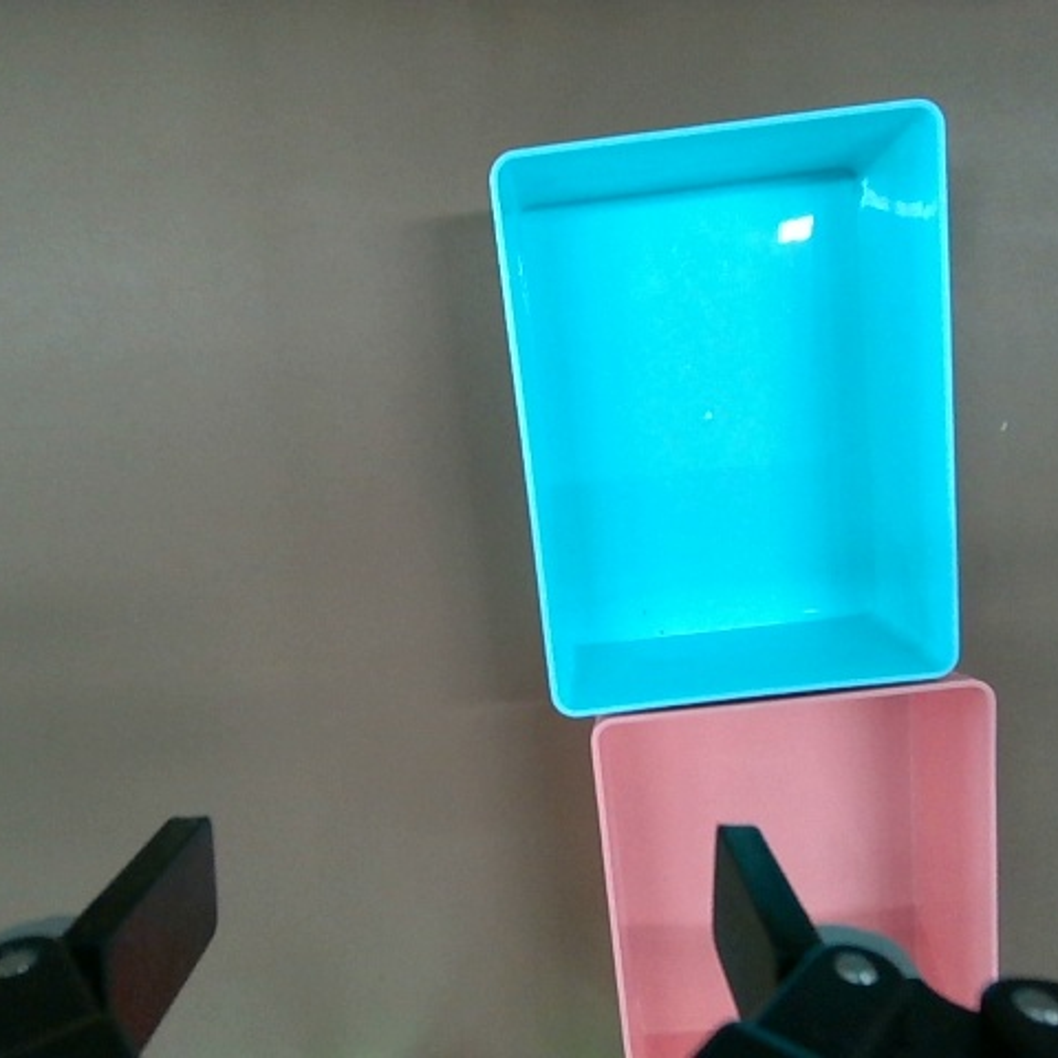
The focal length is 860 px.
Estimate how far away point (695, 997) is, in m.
0.639
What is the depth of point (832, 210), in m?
0.553
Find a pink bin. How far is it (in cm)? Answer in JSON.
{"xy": [867, 783], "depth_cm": 60.8}
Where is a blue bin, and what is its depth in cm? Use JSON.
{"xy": [726, 292], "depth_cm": 56.2}
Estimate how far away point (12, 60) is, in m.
0.548
